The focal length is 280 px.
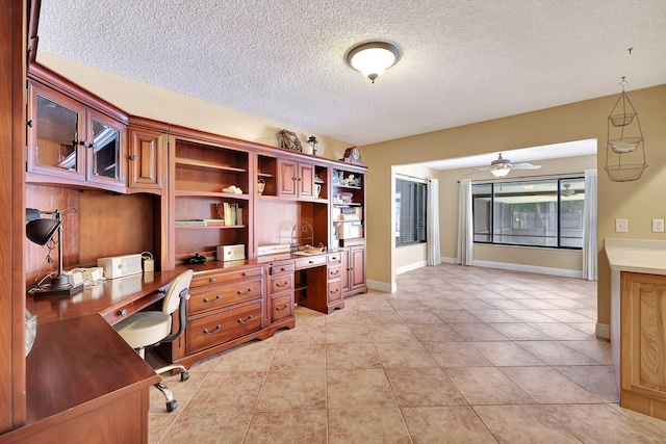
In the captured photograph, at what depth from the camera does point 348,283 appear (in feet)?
13.9

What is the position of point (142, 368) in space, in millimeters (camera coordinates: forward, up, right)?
(908, -480, -625)

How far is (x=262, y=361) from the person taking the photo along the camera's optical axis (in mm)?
2512

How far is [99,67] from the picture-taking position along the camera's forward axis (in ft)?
7.77

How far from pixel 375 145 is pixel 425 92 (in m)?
2.05

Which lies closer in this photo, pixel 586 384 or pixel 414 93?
pixel 586 384

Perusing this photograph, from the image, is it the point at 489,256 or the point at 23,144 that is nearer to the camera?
the point at 23,144

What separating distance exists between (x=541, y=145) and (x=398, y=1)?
2.66 m

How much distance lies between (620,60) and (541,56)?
68 cm

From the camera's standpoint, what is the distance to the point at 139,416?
2.76 ft

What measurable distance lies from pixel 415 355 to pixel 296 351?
3.73 ft

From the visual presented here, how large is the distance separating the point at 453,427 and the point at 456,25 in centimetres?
260

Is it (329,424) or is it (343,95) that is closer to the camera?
(329,424)

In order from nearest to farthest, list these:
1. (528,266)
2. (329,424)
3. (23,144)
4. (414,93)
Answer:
(23,144) < (329,424) < (414,93) < (528,266)

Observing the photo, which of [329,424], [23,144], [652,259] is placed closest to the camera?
[23,144]

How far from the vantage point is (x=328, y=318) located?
3557mm

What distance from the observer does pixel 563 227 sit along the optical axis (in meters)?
5.98

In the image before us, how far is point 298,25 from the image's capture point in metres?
1.87

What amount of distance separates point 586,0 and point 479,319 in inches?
124

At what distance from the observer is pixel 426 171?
6980 millimetres

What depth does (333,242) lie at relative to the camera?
13.5ft

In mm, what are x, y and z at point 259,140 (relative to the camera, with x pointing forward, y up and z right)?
(3555, 1040, -940)

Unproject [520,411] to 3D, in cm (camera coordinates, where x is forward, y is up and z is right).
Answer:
(186, -127, 126)
